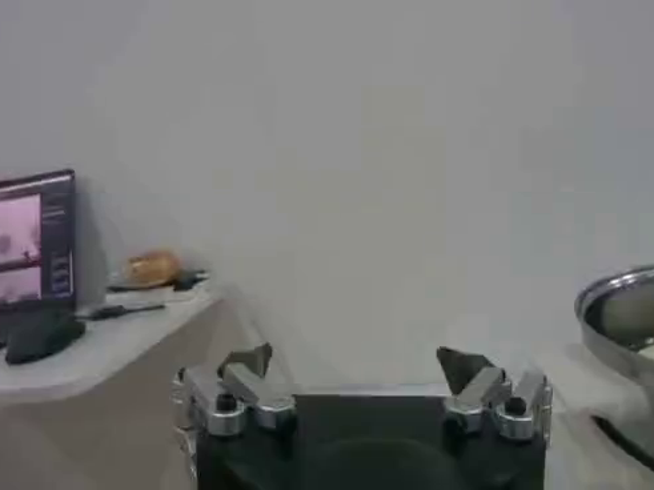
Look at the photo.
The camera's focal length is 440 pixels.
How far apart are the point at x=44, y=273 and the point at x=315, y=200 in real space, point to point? roughly 50 centimeters
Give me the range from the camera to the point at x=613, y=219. roughly 62 centimeters
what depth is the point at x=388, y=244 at roughly 71 centimeters
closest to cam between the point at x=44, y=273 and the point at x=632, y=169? the point at x=632, y=169
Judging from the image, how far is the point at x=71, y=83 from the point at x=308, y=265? roughly 55 centimeters
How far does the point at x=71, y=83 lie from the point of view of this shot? roughly 80 centimeters
